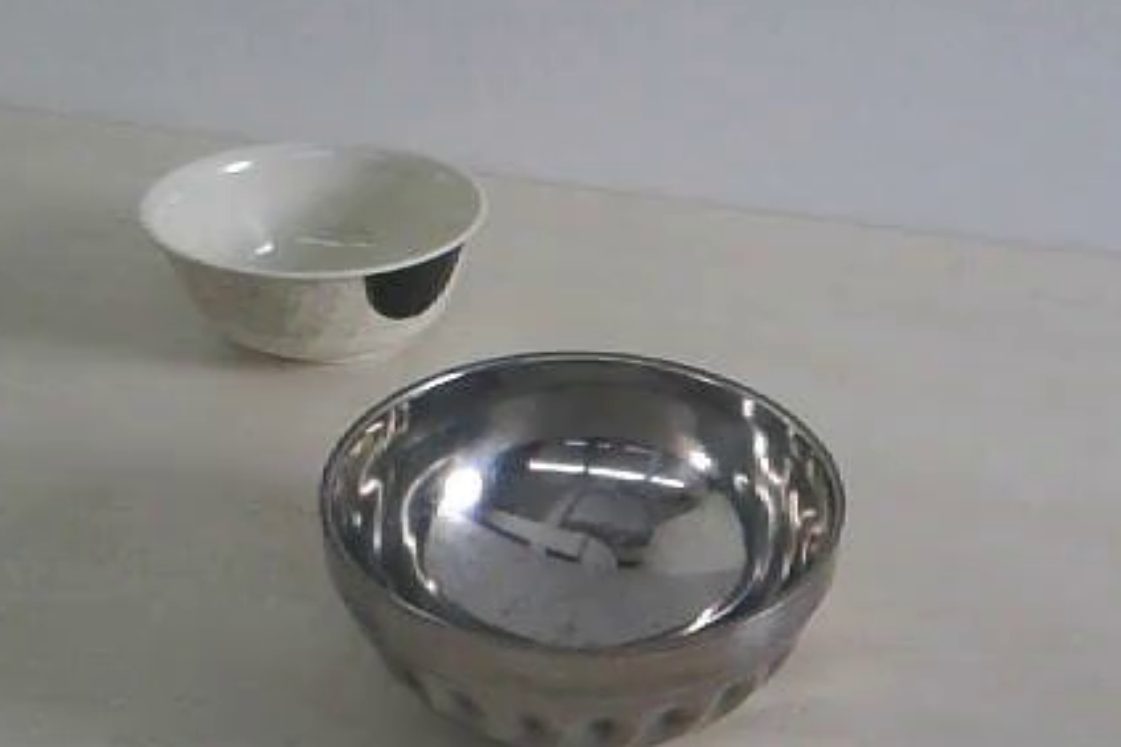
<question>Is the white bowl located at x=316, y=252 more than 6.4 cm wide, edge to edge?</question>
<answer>yes</answer>
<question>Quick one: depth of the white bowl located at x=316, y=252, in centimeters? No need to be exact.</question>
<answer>55 cm</answer>
